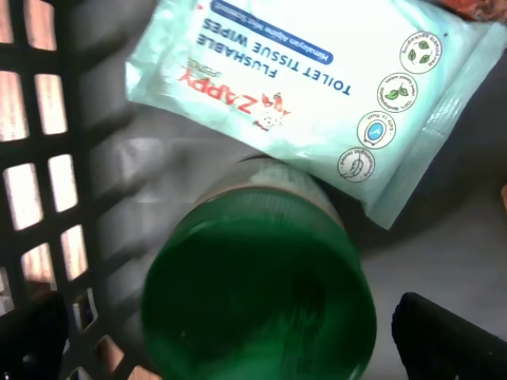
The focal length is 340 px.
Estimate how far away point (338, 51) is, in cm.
12.5
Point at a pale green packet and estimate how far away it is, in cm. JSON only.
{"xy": [336, 82], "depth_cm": 12.9}
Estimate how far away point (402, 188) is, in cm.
14.0
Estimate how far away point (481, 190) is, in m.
0.153
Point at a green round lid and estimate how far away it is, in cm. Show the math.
Location: (259, 310)
Edges: (146, 283), (365, 283)
Span in the image = 365 − 146 = 219 px
Actual span ≈ 5.8 cm
Distance = focal length × actual span / span in the image = 340 × 5.8 / 219 = 9.0 cm
